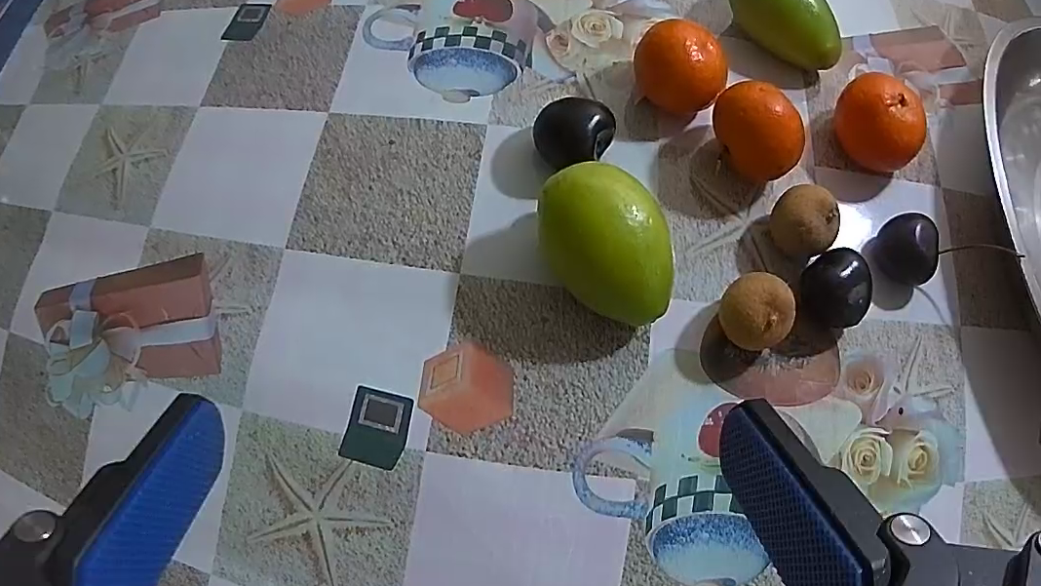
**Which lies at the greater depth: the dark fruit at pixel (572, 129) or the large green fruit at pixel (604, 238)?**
The more distant is the dark fruit.

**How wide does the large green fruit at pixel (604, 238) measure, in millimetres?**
Best guess: 38 millimetres.

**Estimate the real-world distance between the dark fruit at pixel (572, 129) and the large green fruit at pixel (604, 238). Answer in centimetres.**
It comes to 4.8 centimetres.

